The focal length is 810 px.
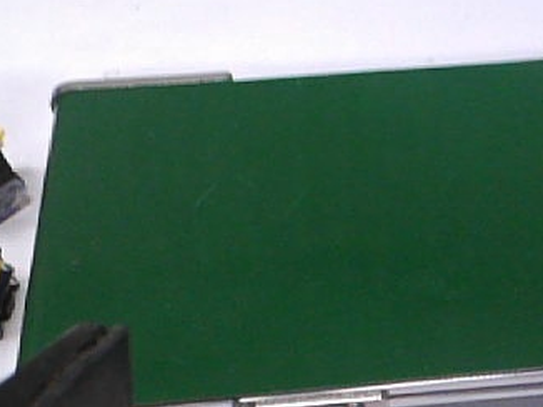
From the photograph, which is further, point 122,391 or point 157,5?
point 157,5

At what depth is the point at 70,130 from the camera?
1.168ft

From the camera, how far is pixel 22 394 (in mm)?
92

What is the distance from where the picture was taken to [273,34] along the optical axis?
0.475 m

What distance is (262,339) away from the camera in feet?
0.968

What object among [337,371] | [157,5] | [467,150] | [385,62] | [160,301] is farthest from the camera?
[157,5]

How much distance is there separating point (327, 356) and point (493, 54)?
243mm

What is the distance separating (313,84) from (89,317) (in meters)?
0.138

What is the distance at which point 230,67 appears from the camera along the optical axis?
462 millimetres

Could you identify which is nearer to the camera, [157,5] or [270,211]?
[270,211]

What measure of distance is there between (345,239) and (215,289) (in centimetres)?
5.3

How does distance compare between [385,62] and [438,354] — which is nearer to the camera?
[438,354]

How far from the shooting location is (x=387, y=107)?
0.351 metres

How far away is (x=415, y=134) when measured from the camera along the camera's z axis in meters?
0.342

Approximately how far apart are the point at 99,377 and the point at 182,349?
0.638ft

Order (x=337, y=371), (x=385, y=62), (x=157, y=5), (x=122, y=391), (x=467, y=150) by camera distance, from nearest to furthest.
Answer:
(x=122, y=391) < (x=337, y=371) < (x=467, y=150) < (x=385, y=62) < (x=157, y=5)

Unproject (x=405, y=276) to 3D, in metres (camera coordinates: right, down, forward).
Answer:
(0.050, 0.027, 0.305)

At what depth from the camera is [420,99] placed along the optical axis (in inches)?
13.88

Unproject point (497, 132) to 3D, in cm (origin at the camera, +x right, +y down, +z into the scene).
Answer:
(9.6, -3.0, 33.9)

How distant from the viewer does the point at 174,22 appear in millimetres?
485

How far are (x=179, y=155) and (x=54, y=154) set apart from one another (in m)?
0.052

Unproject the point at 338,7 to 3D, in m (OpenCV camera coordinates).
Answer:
(0.040, -0.117, 0.486)
